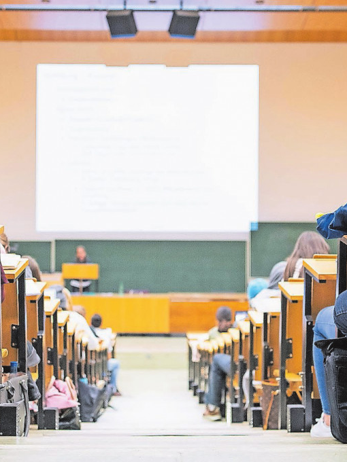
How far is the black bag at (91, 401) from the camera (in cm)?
573.0
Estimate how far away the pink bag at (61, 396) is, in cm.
406.6
